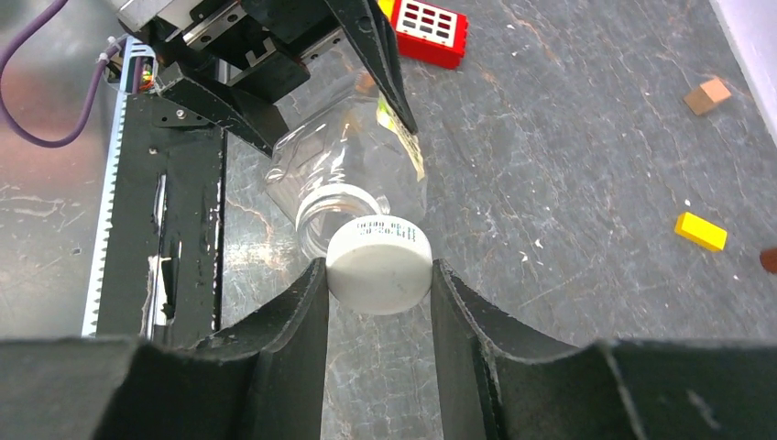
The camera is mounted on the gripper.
(1) If motion from the white cap at (378, 254)'s position to the yellow block at (694, 228)'s position continued one more equal step, would it end up to the left or right of the yellow block at (694, 228)?
Solution: right
(2) If a laser pointer held at the yellow block at (694, 228) put its dot on the white cap at (378, 254), in which direction across the image was it shining, left or right?
Solution: left
(3) Applying a synthetic depth-of-field filter focused right near the lens, which would lose less detail, the yellow block at (694, 228) or the white cap at (378, 254)?
Solution: the white cap
